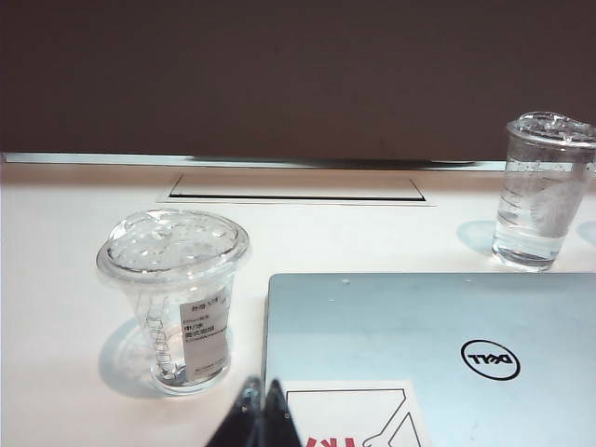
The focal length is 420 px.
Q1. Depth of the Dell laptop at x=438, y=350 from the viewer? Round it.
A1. The depth is 32cm.

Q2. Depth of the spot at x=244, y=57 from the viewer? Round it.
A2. The depth is 64cm.

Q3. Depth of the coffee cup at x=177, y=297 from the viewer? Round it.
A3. The depth is 25cm.

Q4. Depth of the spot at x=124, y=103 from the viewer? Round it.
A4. The depth is 67cm.

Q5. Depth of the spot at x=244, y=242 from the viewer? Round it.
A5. The depth is 28cm.

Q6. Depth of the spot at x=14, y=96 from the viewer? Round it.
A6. The depth is 66cm.

